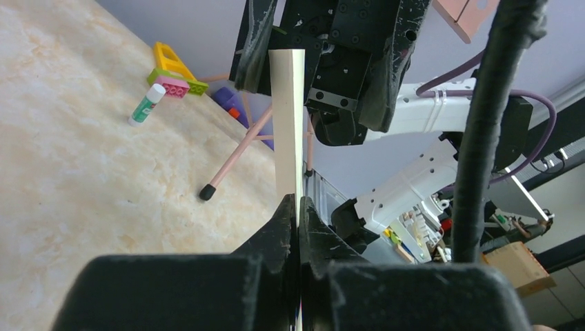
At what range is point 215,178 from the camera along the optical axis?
496 millimetres

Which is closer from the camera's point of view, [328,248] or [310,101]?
[328,248]

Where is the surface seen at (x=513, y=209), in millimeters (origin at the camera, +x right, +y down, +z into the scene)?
(786, 161, 1072)

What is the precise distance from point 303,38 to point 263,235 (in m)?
0.171

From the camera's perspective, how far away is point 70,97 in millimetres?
420

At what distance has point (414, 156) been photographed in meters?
0.855

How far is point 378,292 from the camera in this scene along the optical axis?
0.031m

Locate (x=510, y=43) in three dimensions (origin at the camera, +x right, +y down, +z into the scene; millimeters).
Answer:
(47, -27, 65)

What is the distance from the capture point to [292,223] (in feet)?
0.341

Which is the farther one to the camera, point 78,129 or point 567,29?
point 567,29

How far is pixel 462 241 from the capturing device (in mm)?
85

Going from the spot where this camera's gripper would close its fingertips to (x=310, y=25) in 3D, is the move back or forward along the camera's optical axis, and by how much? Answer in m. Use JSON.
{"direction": "forward", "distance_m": 0.079}

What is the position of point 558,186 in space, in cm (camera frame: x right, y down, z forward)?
(356.4, 28.6, 402.2)

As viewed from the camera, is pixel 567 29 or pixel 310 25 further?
pixel 567 29

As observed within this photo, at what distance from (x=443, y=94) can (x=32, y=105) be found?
52.0cm

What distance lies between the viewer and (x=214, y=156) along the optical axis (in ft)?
1.914

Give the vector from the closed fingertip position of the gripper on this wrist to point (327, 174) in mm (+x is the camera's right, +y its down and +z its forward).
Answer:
(91, 9, 755)

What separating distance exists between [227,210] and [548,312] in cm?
461.9

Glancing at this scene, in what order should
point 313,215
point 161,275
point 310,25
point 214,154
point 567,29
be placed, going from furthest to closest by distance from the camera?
point 567,29 → point 214,154 → point 310,25 → point 313,215 → point 161,275

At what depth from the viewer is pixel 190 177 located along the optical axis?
1.638ft

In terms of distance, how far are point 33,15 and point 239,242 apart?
48.2 centimetres

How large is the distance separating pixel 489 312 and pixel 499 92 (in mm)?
59

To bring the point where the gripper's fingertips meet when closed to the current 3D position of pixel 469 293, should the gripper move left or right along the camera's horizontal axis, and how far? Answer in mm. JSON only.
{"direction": "right", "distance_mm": 18}

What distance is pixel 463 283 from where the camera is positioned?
3.2cm

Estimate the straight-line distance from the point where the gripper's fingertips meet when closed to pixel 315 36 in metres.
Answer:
0.143

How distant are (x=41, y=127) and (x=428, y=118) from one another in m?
0.485

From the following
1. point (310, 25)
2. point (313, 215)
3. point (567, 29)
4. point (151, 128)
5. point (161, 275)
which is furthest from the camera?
point (567, 29)
